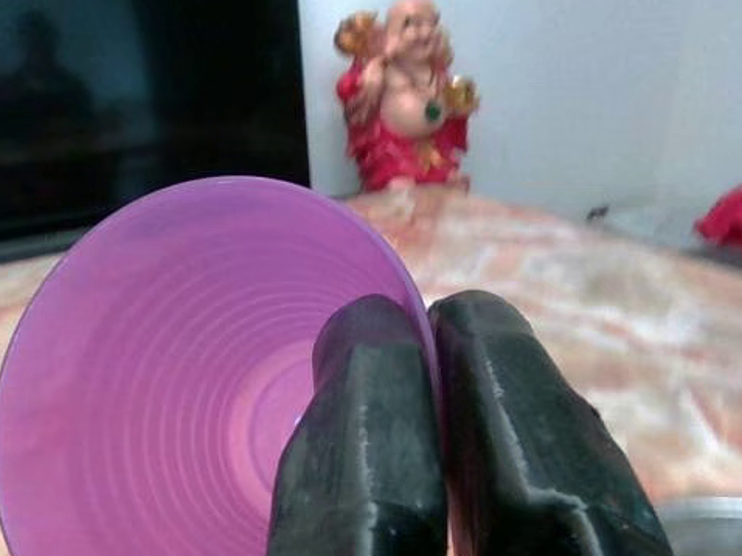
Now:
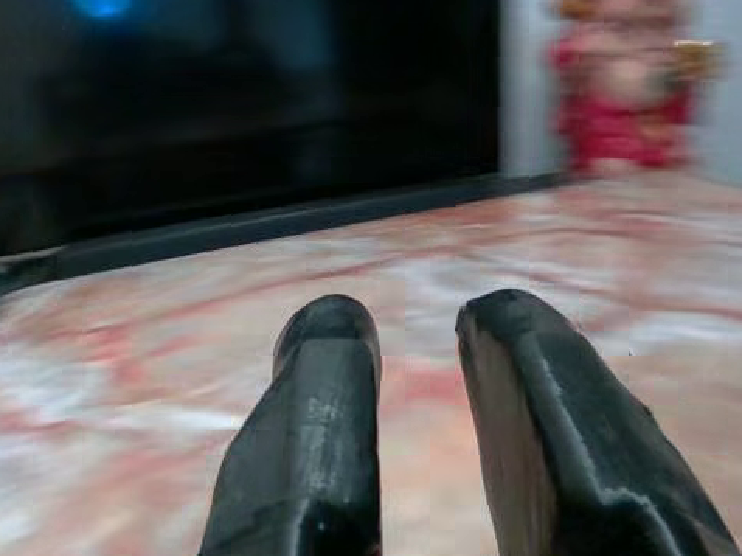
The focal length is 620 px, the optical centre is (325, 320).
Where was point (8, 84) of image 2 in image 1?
out of view
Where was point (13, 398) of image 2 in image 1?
out of view
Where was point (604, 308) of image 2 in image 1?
hidden
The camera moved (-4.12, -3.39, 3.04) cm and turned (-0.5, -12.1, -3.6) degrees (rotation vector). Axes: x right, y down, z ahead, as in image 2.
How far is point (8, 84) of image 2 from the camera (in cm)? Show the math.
Same point in image 1: out of view, so can't triangulate
Depth ≈ 84.1 cm
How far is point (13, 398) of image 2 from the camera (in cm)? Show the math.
Same point in image 1: out of view, so can't triangulate
Depth ≈ 45.6 cm
